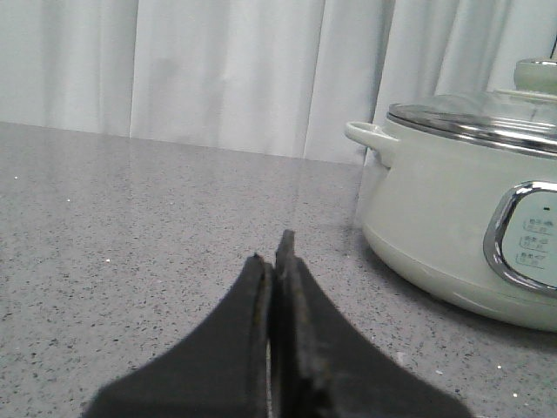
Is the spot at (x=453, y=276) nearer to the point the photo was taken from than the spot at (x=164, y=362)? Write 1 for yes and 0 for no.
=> 0
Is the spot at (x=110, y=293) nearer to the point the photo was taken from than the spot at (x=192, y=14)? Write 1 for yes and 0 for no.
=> 1
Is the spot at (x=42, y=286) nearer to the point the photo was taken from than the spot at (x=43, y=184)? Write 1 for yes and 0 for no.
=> 1
